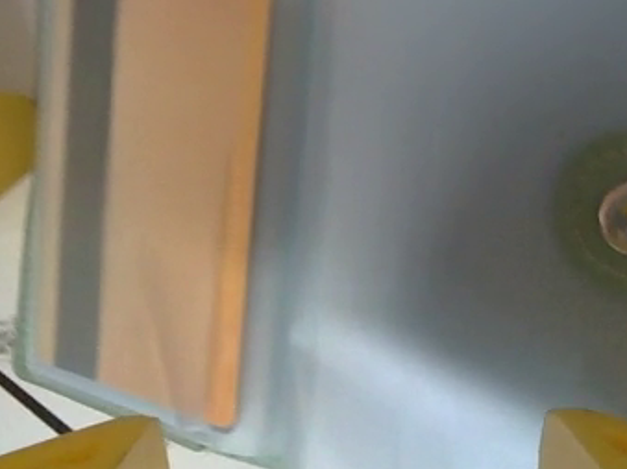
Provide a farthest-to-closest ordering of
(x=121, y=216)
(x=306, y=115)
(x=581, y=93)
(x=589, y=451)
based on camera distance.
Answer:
1. (x=121, y=216)
2. (x=306, y=115)
3. (x=581, y=93)
4. (x=589, y=451)

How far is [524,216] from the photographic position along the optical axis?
0.359ft

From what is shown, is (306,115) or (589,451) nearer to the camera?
(589,451)

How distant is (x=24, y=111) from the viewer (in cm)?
16.5

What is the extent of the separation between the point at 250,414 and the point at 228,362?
10 millimetres

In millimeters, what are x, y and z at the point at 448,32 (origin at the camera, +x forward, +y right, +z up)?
(115, 22, 33)

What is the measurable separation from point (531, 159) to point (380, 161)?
0.03 metres

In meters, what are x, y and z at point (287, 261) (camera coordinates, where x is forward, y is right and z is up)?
(0.129, -0.004, -0.005)

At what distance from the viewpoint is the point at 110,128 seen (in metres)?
0.15

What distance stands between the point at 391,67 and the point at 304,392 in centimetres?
5.8

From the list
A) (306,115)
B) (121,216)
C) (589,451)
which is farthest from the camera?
(121,216)

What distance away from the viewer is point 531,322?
0.11 metres

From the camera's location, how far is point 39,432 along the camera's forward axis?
18.7 cm

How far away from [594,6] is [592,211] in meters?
0.03

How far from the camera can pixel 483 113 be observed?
0.367 feet

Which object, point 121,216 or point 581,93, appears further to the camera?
point 121,216

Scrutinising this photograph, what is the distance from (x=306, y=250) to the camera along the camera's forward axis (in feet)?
0.42

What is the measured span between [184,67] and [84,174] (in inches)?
1.36

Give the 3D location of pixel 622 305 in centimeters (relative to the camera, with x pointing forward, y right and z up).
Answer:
(10.4, 4.4, -1.0)

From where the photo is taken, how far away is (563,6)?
0.348ft

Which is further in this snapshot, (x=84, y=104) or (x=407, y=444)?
(x=84, y=104)

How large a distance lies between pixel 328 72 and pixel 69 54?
61 mm

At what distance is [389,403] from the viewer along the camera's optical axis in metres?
0.12
